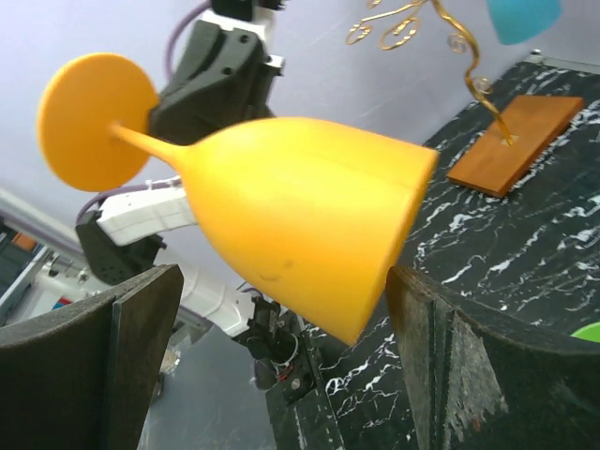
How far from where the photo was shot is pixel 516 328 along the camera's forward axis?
0.080 m

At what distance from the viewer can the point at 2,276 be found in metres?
2.553

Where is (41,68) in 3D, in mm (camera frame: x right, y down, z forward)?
(-469, -289, 660)

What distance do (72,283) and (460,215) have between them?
1.375 metres

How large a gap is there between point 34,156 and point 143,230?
0.443 meters

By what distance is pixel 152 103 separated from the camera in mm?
237

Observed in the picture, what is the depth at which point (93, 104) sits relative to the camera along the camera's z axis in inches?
8.70

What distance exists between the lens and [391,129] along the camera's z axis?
85.1 cm

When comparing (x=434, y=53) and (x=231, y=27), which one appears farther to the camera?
(x=434, y=53)

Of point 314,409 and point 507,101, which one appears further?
point 507,101

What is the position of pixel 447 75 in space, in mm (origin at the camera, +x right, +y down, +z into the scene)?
(325, -338, 809)

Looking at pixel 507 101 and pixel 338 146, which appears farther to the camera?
pixel 507 101

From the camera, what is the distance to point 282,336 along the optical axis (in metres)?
0.694

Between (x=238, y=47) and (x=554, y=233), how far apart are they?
49.6cm

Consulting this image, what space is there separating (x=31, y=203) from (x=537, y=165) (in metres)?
0.985

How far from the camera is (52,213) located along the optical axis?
800mm

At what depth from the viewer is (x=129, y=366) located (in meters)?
0.104
